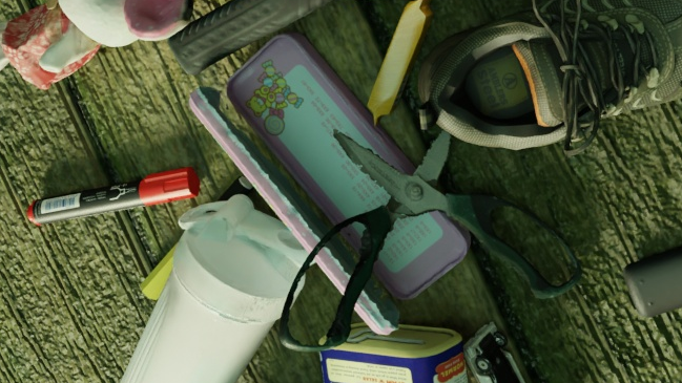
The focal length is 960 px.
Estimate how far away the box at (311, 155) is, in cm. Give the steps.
Edge pixels: (244, 63), (427, 288)
Physical size ~ 20.3 cm
Size in the image = sqrt((427 - 244)**2 + (288 - 63)**2) = 290 px
Distance = focal length * physical size / size in the image = 960 * 20.3 / 290 = 67.2 cm
